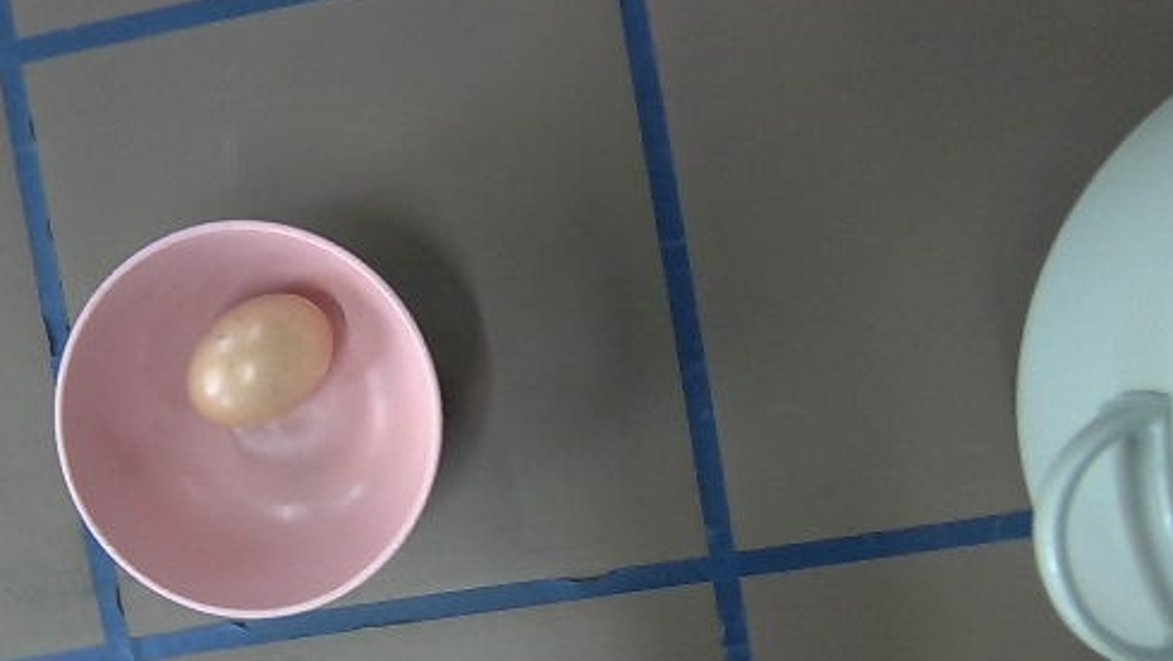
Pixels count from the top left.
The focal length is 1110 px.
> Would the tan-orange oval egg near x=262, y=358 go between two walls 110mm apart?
Yes.
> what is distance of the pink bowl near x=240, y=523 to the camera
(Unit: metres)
Approximately 0.42m.
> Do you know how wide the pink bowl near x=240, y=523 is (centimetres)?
Approximately 13cm.
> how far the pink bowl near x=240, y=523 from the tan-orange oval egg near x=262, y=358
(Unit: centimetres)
Approximately 7cm.
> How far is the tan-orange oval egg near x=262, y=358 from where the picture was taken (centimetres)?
Approximately 39cm.
